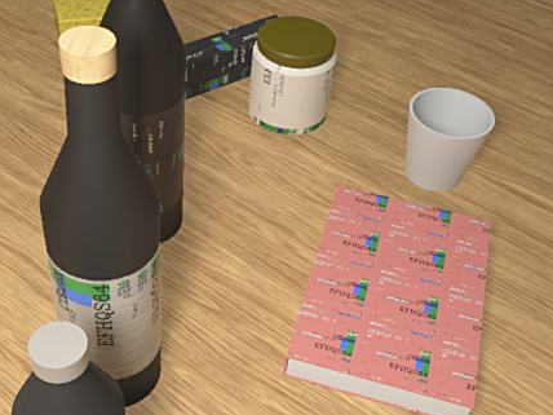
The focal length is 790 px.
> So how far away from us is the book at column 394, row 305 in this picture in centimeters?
67.0 centimetres
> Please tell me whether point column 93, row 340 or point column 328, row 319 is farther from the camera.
point column 328, row 319
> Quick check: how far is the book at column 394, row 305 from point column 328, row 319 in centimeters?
6.0 centimetres
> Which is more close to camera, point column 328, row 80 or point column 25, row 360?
point column 25, row 360
